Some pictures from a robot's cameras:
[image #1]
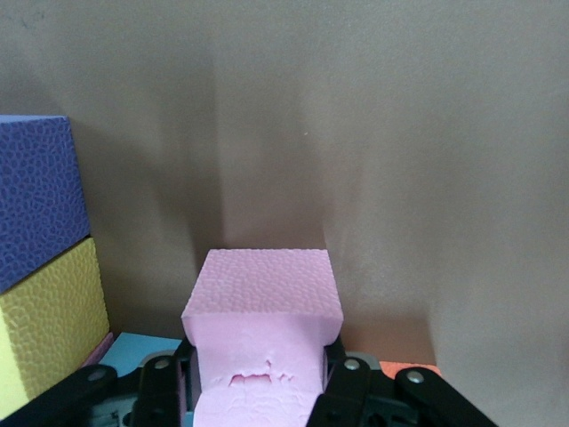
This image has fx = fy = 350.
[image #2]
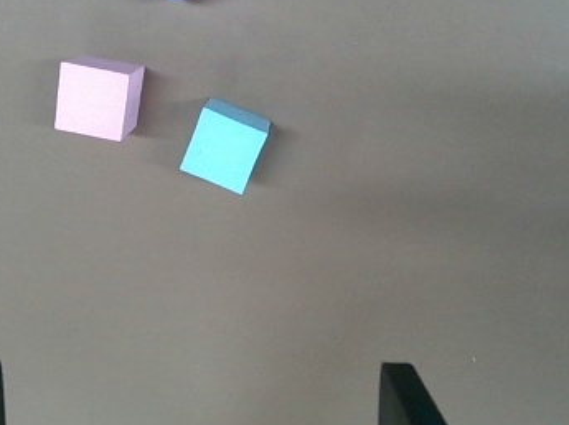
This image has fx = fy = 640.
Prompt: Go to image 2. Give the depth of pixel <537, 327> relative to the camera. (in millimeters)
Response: It's roughly 663 millimetres from the lens.

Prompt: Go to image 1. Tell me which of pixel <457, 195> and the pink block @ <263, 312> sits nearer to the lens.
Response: The pink block @ <263, 312> is closest.

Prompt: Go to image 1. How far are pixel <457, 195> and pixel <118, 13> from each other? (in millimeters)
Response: Approximately 172 millimetres.

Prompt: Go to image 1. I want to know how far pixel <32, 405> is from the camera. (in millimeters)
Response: Around 94 millimetres.

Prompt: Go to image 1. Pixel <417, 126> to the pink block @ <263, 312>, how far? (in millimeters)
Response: Around 106 millimetres.

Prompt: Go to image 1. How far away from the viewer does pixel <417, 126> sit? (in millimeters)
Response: Maybe 155 millimetres.

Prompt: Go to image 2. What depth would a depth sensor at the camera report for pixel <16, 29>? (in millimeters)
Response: Looks like 574 millimetres.

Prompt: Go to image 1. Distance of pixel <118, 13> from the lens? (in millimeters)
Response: About 145 millimetres from the camera.

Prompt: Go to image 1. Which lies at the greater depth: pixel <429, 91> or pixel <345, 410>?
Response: Pixel <429, 91> sits farther back.

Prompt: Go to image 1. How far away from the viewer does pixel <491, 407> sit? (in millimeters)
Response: Pixel <491, 407> sits about 206 millimetres away.

